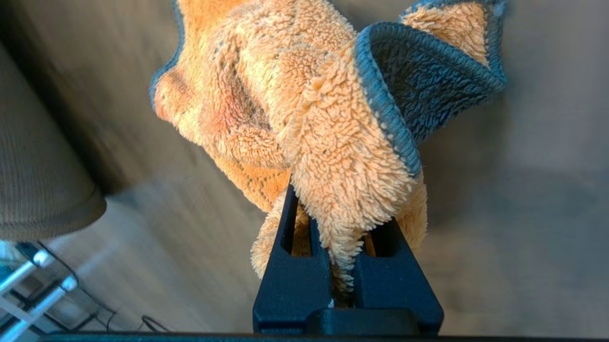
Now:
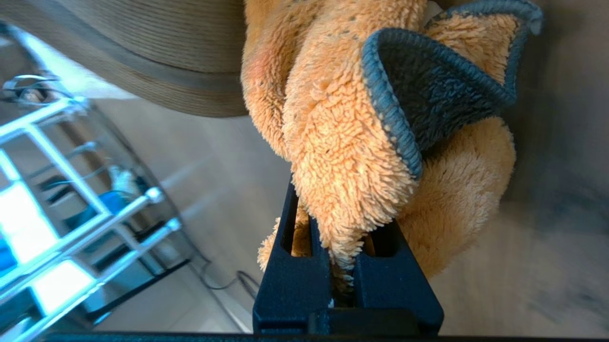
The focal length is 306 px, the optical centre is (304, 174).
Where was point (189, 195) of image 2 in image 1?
[80, 254]
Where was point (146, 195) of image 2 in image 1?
[33, 261]
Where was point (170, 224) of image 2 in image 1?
[64, 283]
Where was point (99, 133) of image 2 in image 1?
out of view
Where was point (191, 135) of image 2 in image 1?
hidden
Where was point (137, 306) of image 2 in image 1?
out of view
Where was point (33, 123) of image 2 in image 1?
out of view
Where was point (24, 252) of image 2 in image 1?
out of view
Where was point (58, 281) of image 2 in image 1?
out of view
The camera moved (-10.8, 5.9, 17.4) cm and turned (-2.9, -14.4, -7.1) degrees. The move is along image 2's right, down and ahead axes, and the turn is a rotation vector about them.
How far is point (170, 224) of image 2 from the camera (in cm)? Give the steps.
Match in image 1: (64, 283)
Lens distortion: small
Without the rotation = (64, 283) rotated by (2.9, 14.4, 7.1) degrees = (163, 230)
Shift in x = 163 - 170 = -7 px, too small to triangulate
Depth by eye ≈ 113.0 cm
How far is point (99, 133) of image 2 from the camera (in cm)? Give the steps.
Match in image 1: out of view, so can't triangulate
Depth by eye ≈ 130.0 cm
